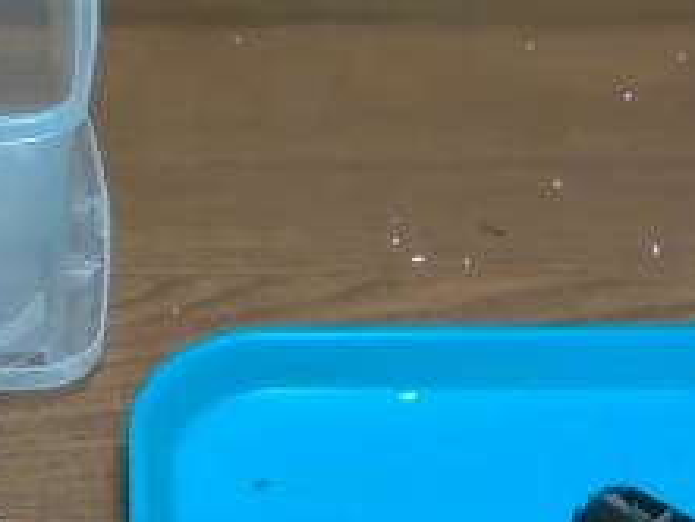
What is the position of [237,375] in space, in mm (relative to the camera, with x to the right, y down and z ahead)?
(-37, 38, 345)

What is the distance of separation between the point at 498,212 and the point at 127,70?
0.702 feet

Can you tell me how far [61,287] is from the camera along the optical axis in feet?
1.08

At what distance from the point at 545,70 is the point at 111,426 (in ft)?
1.14

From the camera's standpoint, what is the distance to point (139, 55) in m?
0.57

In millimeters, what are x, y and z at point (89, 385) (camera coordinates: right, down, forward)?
(-88, 43, 345)

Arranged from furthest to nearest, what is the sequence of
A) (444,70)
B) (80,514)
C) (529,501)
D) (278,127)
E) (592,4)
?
1. (592,4)
2. (444,70)
3. (278,127)
4. (529,501)
5. (80,514)

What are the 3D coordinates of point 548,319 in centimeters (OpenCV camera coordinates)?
(7.0, 2.0, 40.8)

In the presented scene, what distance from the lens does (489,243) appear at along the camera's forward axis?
445 millimetres

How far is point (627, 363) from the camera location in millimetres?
375

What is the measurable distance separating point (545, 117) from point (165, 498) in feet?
1.02

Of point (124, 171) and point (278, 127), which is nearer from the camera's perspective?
point (124, 171)

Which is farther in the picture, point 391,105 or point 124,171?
point 391,105

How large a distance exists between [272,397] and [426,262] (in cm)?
10.8

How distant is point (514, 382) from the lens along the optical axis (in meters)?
0.37

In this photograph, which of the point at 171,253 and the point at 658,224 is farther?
the point at 658,224

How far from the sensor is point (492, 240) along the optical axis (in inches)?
17.60

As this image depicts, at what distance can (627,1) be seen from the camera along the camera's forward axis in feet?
2.12

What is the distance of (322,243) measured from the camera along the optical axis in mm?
432

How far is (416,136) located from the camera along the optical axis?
0.51 metres

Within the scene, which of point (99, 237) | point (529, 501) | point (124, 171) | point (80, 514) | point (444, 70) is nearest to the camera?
point (80, 514)

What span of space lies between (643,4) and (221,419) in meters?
0.43

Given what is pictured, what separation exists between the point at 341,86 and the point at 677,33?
214 millimetres
